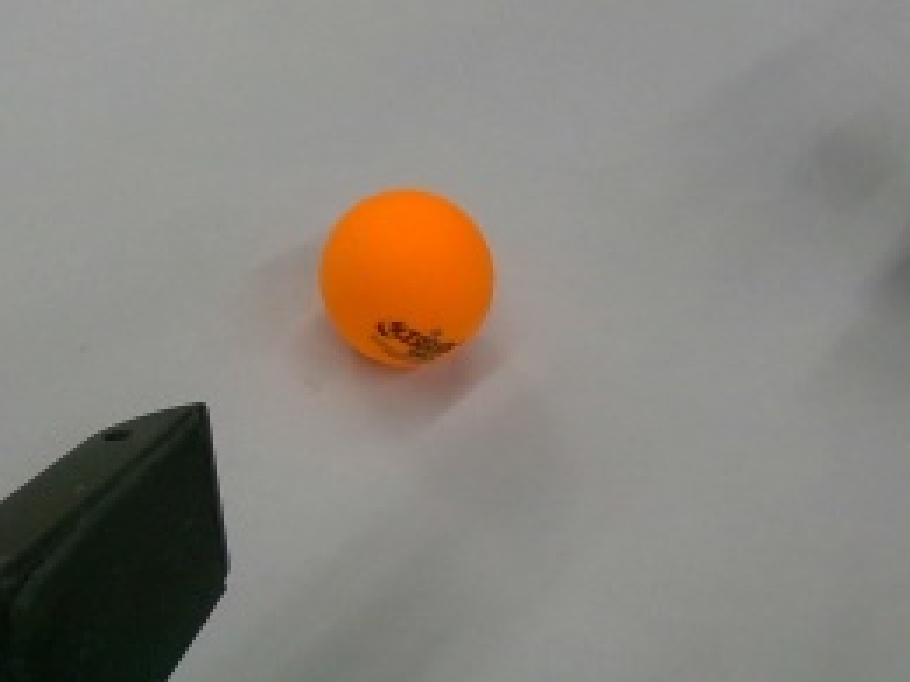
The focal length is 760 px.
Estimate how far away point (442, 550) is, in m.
0.166
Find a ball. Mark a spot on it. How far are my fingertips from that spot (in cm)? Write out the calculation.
Where the fingertips would meet: at (582, 433), depth ≈ 11.2 cm
Ball: at (407, 278), depth ≈ 16.1 cm
Ahead = object depth - fingertip depth = 16.1 - 11.2 = 4.9 cm
Right of the fingertips ≈ -3.3 cm
Down from the fingertips ≈ -3.2 cm
Total distance = sqrt(ahead^2 + right^2 + down^2) = sqrt(4.9^2 + (-3.3)^2 + (-3.2)^2) = 6.7 cm
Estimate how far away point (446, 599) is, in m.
0.161
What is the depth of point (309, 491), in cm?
16.5
